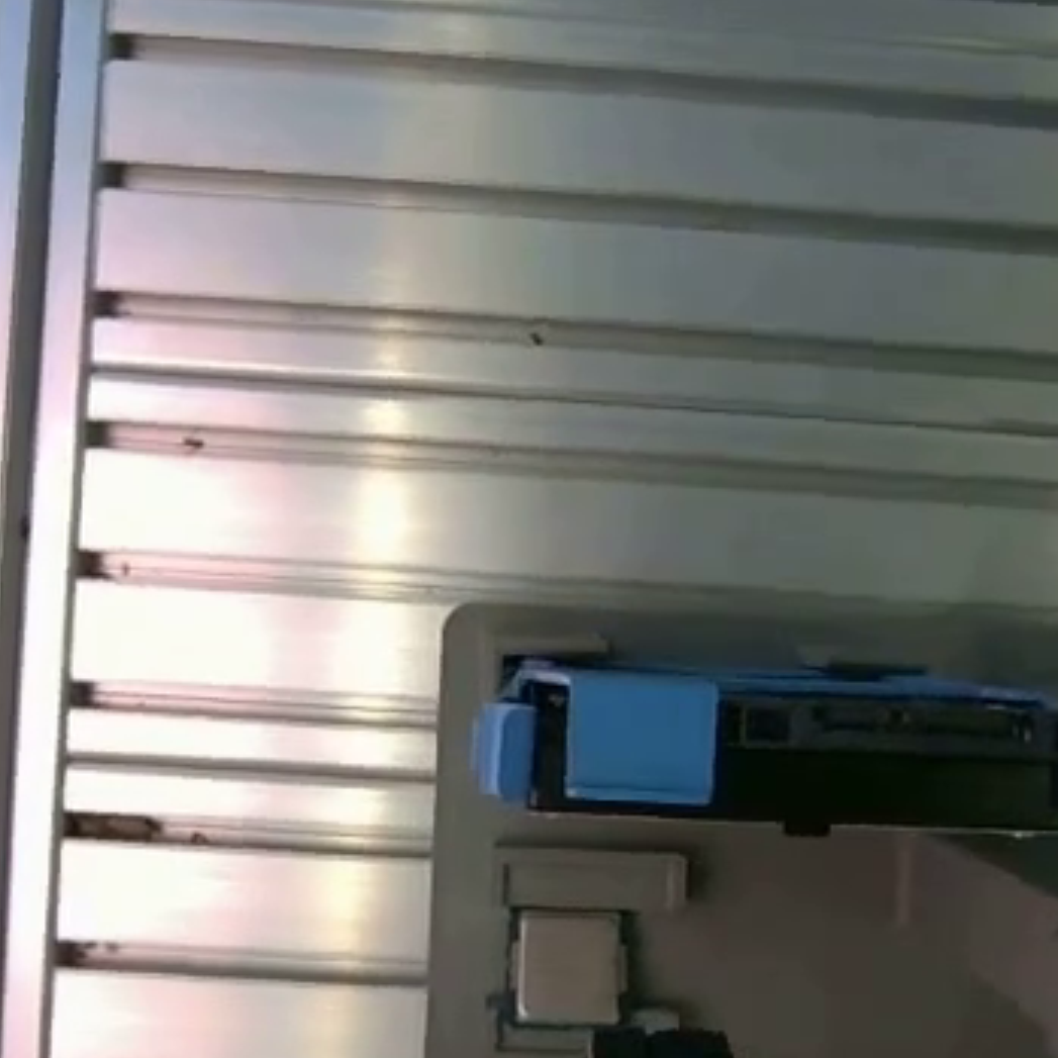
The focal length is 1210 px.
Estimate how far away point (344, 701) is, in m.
0.37
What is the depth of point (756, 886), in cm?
36.2
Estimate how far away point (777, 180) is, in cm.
37.2
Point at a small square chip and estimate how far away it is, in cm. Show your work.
Location: (568, 965)
Edge pixels: (566, 1029), (571, 914)
Span in pixels = sqrt((571 - 566)^2 + (1029 - 914)^2) = 115 px
True span ≈ 3.3 cm
Depth = focal length * true span / span in pixels = 1210 * 3.3 / 115 = 34.7 cm
